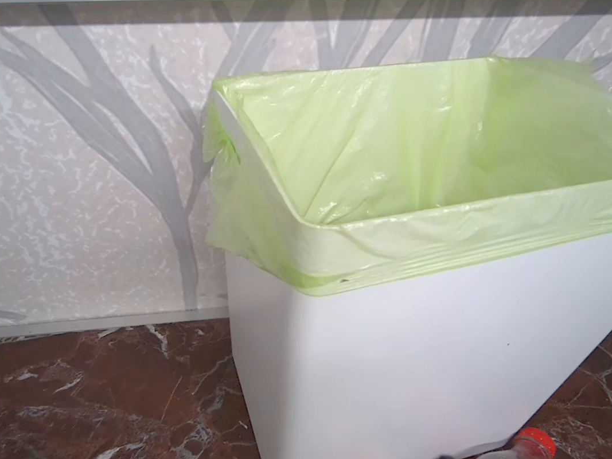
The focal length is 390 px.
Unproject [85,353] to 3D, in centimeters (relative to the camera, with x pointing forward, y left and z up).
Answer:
(46.0, 29.3, -15.4)

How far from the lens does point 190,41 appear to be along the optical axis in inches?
15.28

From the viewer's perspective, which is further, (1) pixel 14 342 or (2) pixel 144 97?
(1) pixel 14 342

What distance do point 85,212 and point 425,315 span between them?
16.09 inches

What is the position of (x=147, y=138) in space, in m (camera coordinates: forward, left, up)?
(0.423, 0.183, 0.096)

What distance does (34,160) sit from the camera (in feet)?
1.30

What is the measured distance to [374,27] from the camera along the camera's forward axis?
0.44 metres

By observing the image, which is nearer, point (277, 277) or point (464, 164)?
point (277, 277)

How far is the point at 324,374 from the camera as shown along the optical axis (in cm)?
23.4

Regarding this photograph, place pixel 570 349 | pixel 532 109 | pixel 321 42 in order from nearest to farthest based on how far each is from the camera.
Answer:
1. pixel 570 349
2. pixel 532 109
3. pixel 321 42

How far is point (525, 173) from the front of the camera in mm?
399

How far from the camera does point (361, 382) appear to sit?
0.25m

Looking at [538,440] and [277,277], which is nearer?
[277,277]

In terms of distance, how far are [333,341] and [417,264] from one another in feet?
0.19

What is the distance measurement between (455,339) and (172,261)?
15.05 inches

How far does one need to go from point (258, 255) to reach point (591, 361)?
0.55 meters

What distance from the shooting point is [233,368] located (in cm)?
47.5

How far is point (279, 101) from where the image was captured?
35.1 centimetres

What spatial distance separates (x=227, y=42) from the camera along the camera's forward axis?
0.40 m

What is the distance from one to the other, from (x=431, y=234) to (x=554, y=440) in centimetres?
40.5

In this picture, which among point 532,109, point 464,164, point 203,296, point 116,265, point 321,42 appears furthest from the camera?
point 203,296

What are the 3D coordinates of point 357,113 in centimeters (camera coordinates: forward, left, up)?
(39.1, -4.4, 10.1)

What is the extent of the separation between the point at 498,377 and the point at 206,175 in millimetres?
350
